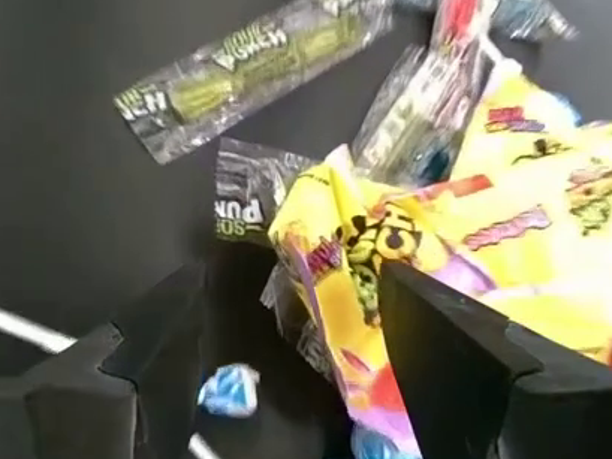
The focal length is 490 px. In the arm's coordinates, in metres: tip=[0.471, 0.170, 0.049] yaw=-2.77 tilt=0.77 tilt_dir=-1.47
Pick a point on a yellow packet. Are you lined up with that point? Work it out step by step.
Yellow packet: at (466, 247)
Spot straight below the gripper: (245, 310)
Gap right in the image: about 0.056 m
Gap up in the image: about 0.015 m
Image right, in the arm's axes = (cos(yaw), sin(yaw)) = (cos(-2.77), sin(-2.77)) = (-0.932, -0.363)
Image up, in the arm's axes = (-sin(yaw), cos(yaw)) = (0.363, -0.932)
Move = gap right * image right + gap up * image up = 0.056 * (-0.932, -0.363) + 0.015 * (0.363, -0.932) = (-0.047, -0.034) m
Target = tip + move = (0.471, 0.170) + (-0.047, -0.034) = (0.424, 0.136) m
Distance to move = sqrt((-0.047)^2 + (-0.034)^2) = 0.058 m
Lined up (within 0.02 m)? 0.058 >= 0.02, so no
